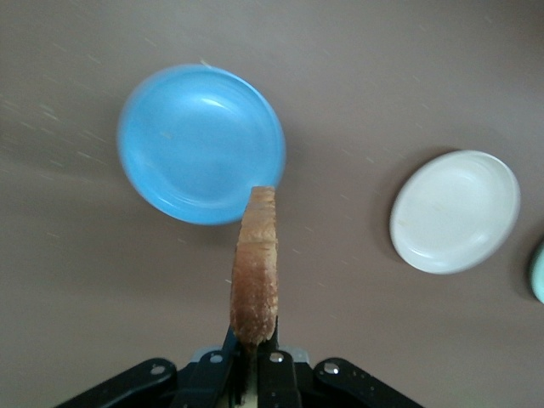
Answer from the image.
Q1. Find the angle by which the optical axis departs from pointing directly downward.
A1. 23°

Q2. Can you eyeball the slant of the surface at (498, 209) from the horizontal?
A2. 24°

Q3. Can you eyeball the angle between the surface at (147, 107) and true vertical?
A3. 65°

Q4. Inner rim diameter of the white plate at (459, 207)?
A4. 19 centimeters

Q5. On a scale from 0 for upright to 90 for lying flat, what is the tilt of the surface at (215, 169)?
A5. 89°

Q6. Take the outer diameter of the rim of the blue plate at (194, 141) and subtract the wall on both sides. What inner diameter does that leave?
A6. 19 centimeters

